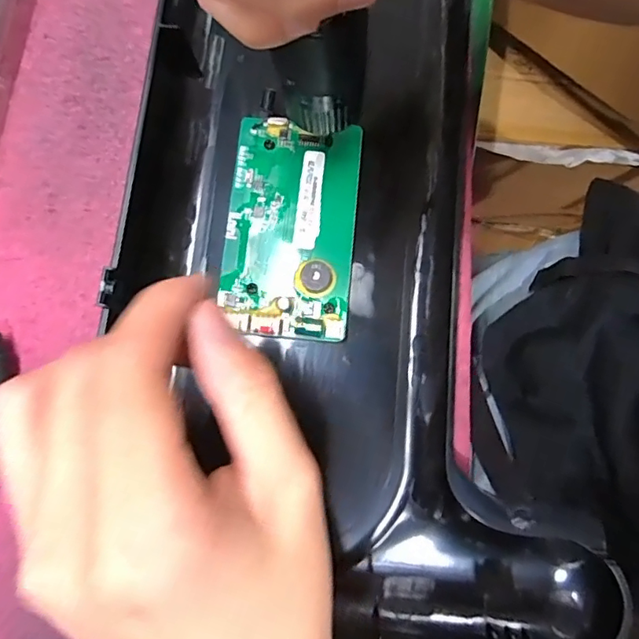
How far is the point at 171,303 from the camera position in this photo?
14.8 centimetres

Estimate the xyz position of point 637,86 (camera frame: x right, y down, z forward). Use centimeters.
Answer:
(31.5, -23.1, 48.8)

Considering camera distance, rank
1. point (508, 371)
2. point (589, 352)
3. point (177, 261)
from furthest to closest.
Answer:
point (508, 371), point (589, 352), point (177, 261)

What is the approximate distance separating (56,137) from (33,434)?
19.0cm

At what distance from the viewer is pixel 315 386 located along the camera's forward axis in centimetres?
24.9

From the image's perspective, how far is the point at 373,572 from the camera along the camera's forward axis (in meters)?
0.23

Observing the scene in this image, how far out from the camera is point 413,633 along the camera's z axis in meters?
0.22

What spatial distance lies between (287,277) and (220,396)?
0.10m

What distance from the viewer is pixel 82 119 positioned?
270 millimetres

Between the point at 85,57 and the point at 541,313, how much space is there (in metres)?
0.35

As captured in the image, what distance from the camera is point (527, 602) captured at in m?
0.22

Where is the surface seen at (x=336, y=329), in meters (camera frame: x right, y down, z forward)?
(0.008, 0.004, 0.238)

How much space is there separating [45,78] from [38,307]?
123 millimetres

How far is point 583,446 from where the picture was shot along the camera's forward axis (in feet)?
1.16

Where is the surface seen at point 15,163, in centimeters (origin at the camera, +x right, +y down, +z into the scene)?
(-15.3, -8.0, 26.8)

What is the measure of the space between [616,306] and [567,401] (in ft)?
0.25

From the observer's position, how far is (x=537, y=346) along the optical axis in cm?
40.1

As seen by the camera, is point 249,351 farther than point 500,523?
No

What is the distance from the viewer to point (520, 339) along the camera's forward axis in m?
0.41

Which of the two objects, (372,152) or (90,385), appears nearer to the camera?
(90,385)

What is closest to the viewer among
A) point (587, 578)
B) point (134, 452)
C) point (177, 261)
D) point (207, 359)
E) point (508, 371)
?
point (134, 452)

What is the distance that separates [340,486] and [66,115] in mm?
230

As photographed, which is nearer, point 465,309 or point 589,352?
point 465,309
